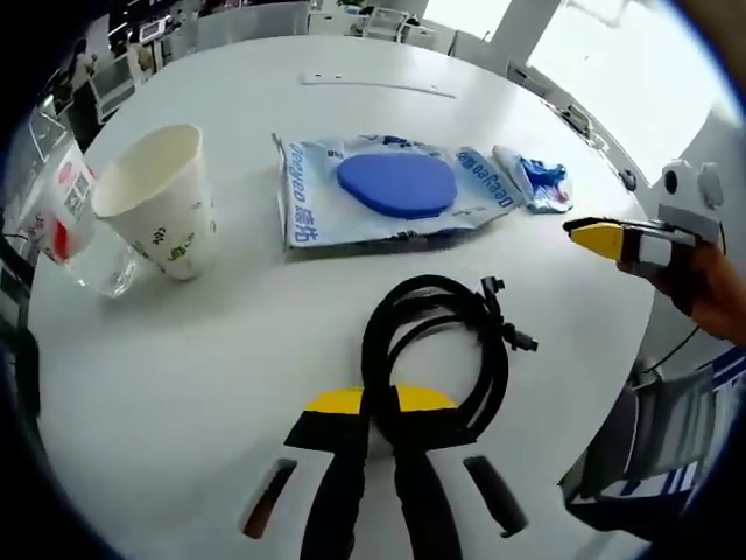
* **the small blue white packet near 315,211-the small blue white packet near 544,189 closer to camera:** the small blue white packet near 315,211
